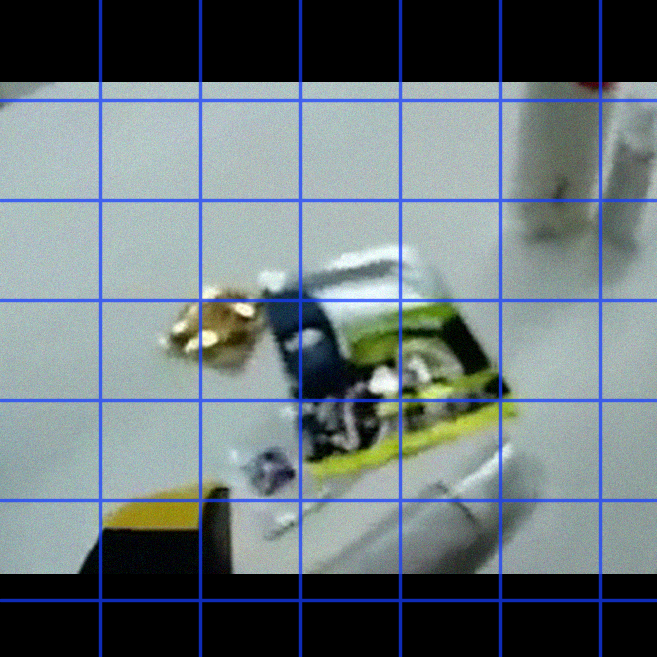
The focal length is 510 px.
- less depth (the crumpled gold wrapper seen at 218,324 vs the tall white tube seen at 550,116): The tall white tube.
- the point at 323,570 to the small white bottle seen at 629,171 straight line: 0.308 m.
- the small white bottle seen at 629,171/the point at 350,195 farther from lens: The point at 350,195.
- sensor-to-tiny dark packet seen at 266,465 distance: 0.258 m.
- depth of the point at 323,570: 0.198 m.
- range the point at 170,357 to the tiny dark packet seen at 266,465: 0.106 m.
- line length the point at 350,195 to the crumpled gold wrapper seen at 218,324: 0.167 m.
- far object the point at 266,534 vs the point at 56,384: The point at 56,384.
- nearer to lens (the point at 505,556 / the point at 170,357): The point at 505,556.
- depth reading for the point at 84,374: 0.319 m.
